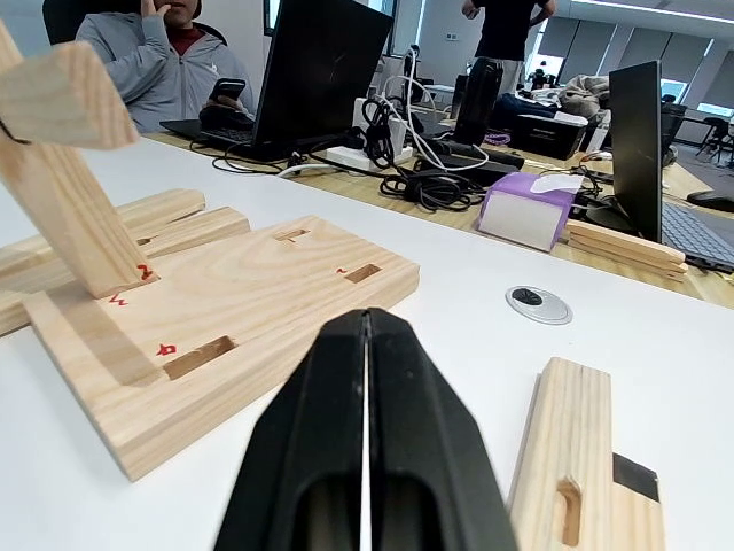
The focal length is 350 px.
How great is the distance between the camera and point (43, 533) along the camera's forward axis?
129mm

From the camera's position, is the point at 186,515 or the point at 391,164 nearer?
the point at 186,515

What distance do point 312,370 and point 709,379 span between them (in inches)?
13.05

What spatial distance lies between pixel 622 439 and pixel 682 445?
0.038m

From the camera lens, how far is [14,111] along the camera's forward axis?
0.459ft

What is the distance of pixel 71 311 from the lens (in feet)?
0.664

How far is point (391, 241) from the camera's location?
391 millimetres

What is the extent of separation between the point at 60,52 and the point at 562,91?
1.702 metres

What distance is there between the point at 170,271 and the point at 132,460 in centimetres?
13.9

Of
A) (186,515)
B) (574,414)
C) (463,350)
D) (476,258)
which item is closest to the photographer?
(186,515)

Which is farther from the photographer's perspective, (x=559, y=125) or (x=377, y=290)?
(x=559, y=125)

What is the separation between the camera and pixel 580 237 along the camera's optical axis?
0.461m

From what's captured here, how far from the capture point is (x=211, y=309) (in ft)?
0.713

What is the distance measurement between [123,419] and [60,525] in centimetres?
4.3

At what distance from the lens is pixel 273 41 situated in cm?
50.9

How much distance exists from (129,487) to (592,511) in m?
0.199

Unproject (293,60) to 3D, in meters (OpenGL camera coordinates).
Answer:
(-0.117, 0.380, -0.560)

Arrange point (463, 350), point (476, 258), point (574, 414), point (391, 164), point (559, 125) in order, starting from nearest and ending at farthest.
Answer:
point (574, 414) < point (463, 350) < point (476, 258) < point (391, 164) < point (559, 125)

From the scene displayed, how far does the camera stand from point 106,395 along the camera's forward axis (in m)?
0.158

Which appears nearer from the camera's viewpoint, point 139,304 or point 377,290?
point 139,304

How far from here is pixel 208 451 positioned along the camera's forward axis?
6.53 inches

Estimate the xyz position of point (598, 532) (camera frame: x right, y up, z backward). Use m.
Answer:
(0.097, -0.098, -0.145)

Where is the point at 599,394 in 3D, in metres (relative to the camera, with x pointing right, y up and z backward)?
(0.138, -0.058, -0.207)
